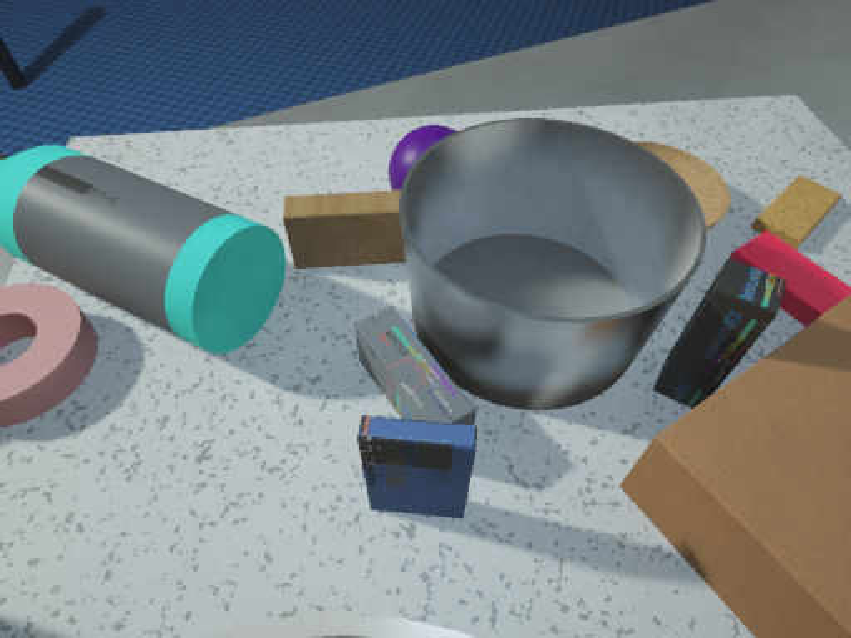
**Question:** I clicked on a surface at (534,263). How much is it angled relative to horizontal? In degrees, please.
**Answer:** Roughly 0°

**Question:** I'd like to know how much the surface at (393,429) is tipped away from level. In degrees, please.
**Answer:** Roughly 0°

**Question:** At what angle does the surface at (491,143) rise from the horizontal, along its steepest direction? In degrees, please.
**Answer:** Roughly 86°

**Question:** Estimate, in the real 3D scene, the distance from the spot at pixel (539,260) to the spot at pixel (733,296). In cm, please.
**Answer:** Roughly 12.2 cm

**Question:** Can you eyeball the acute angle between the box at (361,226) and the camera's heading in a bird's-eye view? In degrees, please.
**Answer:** Roughly 84°

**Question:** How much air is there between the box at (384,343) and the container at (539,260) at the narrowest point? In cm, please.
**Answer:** Roughly 0.7 cm

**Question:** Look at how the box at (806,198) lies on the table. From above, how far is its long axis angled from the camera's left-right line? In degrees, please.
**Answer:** Roughly 44°

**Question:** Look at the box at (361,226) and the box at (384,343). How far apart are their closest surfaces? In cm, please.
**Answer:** Roughly 5.4 cm

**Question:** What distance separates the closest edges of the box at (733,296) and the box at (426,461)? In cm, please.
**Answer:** Roughly 10.5 cm

